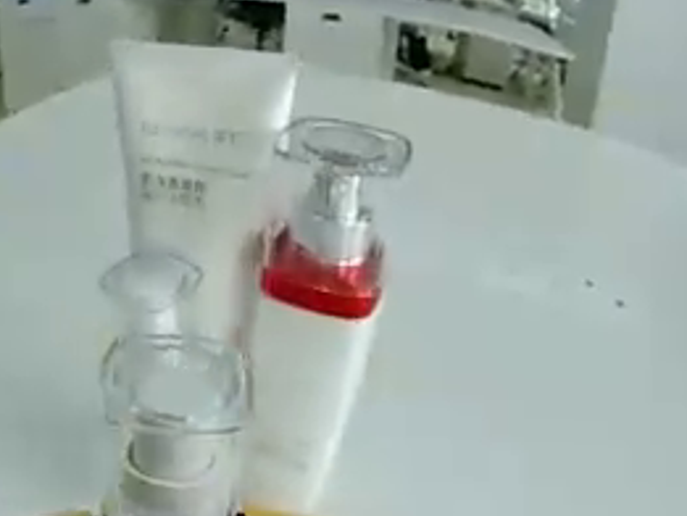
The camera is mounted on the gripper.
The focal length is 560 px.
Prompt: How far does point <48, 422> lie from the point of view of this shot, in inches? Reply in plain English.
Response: The camera is separated from point <48, 422> by 9.6 inches.

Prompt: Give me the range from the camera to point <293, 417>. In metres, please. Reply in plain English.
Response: From the lens, point <293, 417> is about 0.180 metres away.

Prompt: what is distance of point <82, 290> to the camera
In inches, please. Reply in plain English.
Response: The distance from the camera to point <82, 290> is 13.3 inches.

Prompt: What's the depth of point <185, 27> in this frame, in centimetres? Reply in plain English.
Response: Point <185, 27> appears at a camera distance of 289.3 centimetres.

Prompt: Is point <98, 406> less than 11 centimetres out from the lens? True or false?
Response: false

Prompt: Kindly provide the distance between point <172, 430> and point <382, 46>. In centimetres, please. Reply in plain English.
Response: In the real scene, point <172, 430> and point <382, 46> are separated by 225.9 centimetres, point to point.

